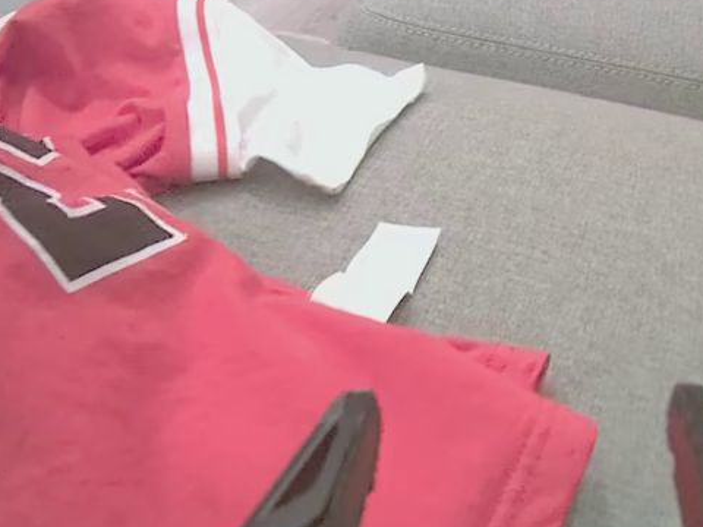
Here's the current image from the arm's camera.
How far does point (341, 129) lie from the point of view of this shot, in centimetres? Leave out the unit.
34

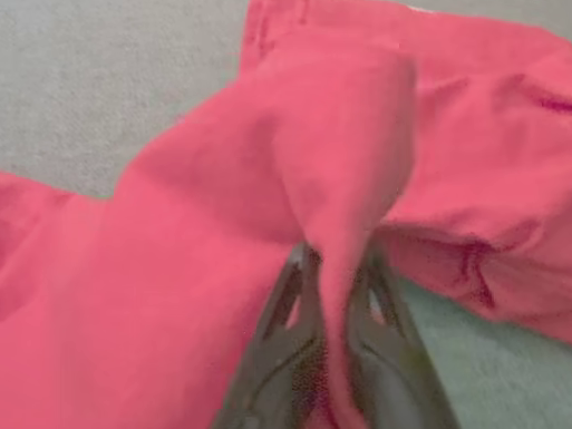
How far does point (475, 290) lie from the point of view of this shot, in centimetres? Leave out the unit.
19

